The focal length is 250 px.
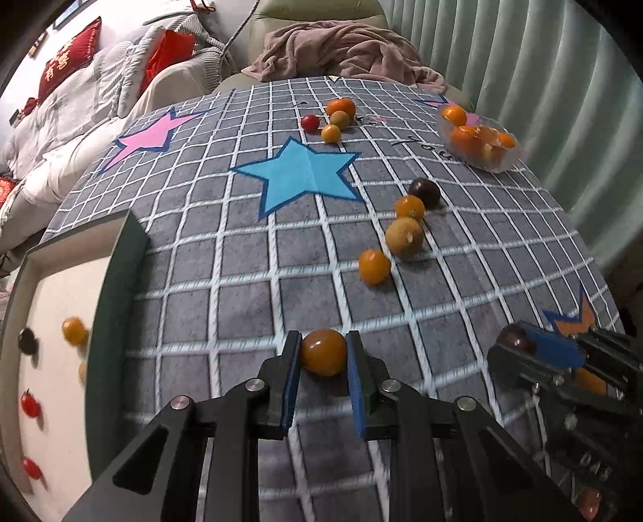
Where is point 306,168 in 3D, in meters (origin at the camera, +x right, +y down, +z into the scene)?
(-0.017, -0.101, 0.220)

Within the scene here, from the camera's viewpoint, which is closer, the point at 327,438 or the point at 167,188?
the point at 327,438

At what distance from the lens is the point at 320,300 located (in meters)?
0.146

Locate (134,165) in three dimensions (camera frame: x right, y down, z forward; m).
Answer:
(-0.264, -0.152, 0.243)

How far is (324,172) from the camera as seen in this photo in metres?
0.216

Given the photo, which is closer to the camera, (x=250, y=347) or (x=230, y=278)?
(x=250, y=347)

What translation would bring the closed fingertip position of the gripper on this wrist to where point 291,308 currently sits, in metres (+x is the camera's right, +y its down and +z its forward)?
(-0.019, -0.015, 0.012)

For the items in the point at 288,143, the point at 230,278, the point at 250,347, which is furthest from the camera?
the point at 288,143

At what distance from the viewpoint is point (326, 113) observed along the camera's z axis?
30.4cm

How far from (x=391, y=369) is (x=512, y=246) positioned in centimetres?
16.6

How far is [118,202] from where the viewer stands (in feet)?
0.659

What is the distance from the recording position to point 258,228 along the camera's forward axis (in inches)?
6.93

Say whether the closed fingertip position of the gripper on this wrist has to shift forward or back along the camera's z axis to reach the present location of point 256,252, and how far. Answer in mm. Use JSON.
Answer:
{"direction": "forward", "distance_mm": 33}

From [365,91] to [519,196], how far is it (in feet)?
1.142

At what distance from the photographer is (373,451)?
100 millimetres

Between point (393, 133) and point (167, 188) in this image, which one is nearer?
point (167, 188)

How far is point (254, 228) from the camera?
0.176m

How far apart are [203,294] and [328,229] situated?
9.7cm

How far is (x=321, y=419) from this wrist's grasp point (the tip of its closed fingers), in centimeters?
4.3

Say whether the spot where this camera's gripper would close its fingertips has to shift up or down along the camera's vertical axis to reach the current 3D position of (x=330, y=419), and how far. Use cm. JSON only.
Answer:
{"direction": "down", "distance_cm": 3.8}

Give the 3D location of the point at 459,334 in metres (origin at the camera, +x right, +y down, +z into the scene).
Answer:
(0.085, 0.037, 0.135)

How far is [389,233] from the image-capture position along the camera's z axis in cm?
15.5

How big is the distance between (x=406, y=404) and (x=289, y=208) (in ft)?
0.527

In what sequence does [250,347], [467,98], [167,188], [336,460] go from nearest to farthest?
1. [336,460]
2. [250,347]
3. [167,188]
4. [467,98]

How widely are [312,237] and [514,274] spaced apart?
0.549 ft

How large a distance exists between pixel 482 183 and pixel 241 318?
0.280 m

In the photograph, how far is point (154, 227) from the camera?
0.178 m
